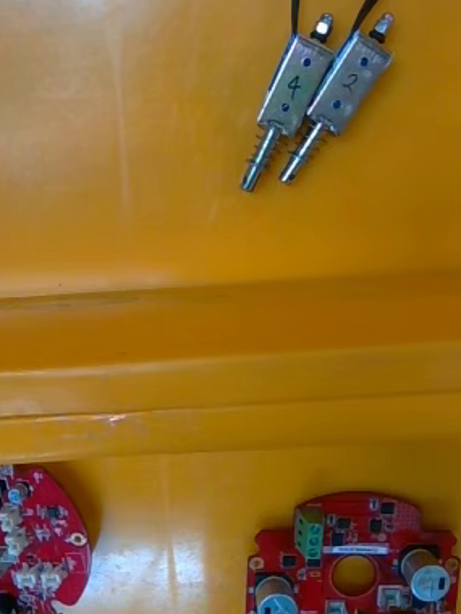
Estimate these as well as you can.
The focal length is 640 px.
[request] Find the distance between the spot at pixel <91, 374> and the camera. I need it in mm. Leave out the unit.
[reply] 179
[request] What's the depth of the spot at pixel <390, 327> in this frame? I need it in mm. Leave out the unit.
[reply] 193
[request] The spot at pixel <214, 302> and the spot at pixel <39, 186>: distance? I need it in mm. Leave out the unit.
[reply] 75
[request] Does the spot at pixel <422, 508> lie beyond 500 millimetres of the camera?
[reply] no
[request] Give me the depth of the spot at pixel <68, 65>. I need it in mm. Leave out the unit.
[reply] 216
[request] distance from camera to the spot at pixel <191, 12>? I need it in mm. Leave out the unit.
[reply] 213
[request] Tell me the distance between the camera and the spot at pixel <214, 302>. I need it in mm. Leave out the unit.
[reply] 223
